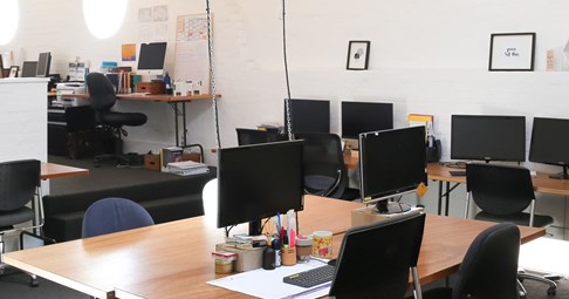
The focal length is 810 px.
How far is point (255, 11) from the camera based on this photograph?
8.03 meters

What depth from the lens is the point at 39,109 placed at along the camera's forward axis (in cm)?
652

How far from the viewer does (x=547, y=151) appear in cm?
573

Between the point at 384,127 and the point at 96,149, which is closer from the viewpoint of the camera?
the point at 384,127

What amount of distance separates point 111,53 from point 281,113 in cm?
284

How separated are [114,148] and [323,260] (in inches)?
266

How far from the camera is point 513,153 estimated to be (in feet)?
19.4

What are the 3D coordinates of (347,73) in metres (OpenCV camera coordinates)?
(0.55, -0.67, 7.17)

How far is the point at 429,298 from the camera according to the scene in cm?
355

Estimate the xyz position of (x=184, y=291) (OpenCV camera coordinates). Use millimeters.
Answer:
(-344, 487, 2764)

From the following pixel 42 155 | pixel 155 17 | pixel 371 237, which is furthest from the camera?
pixel 155 17

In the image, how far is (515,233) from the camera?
10.3 feet

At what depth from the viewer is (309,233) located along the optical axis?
3.68 meters

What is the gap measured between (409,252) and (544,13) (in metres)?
3.63

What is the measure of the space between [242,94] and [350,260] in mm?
5724

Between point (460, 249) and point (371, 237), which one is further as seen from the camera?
point (460, 249)

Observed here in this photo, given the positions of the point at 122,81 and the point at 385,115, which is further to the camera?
the point at 122,81

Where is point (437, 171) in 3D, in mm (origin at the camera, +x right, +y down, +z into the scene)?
(1121, 164, 5959)

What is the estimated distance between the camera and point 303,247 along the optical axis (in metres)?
3.22

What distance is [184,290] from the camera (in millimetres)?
2778

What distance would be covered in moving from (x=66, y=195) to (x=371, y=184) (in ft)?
11.9

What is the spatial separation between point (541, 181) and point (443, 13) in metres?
1.72

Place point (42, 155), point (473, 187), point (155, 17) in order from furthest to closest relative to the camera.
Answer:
point (155, 17) → point (42, 155) → point (473, 187)
